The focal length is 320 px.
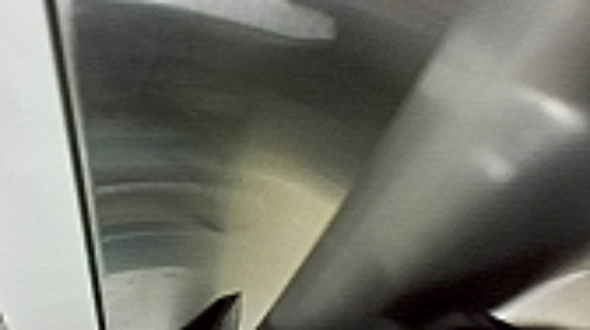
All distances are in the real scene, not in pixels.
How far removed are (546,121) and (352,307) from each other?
0.126m

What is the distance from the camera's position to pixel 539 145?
0.118 meters

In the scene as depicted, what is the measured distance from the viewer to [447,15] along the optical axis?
0.130 meters

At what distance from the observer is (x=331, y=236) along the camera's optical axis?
0.703ft

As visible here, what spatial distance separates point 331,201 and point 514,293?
104 mm

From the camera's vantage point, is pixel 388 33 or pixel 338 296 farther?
pixel 338 296

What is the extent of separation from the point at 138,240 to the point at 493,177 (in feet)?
0.753

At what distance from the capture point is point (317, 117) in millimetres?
172

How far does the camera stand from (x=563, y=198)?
119 mm

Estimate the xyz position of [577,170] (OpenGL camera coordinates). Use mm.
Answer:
(103, -2, -115)

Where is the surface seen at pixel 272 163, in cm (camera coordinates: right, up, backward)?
(-1.4, 0.1, -19.8)

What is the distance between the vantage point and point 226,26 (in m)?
0.131

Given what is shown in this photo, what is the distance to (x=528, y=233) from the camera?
0.127 metres

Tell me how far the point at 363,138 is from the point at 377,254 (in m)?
0.063

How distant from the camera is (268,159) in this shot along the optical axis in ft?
0.646

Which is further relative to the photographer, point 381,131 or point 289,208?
point 289,208

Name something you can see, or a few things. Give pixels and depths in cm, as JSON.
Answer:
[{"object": "steel door", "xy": [219, 177], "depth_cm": 20.6}, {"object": "handle bar", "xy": [423, 201], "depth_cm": 14.5}]

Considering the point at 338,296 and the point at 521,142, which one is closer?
the point at 521,142
